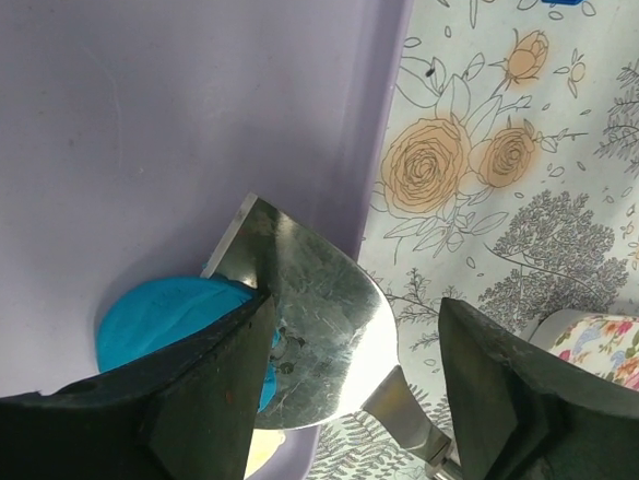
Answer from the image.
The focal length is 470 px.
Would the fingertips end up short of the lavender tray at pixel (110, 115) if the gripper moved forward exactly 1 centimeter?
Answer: yep
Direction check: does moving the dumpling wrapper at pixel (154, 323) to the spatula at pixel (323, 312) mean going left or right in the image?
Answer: right
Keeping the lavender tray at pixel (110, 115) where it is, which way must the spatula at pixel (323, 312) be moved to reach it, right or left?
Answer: left
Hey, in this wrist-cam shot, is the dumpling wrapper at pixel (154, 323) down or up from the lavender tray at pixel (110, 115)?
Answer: down
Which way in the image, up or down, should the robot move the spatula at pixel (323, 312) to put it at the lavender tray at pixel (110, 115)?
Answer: up
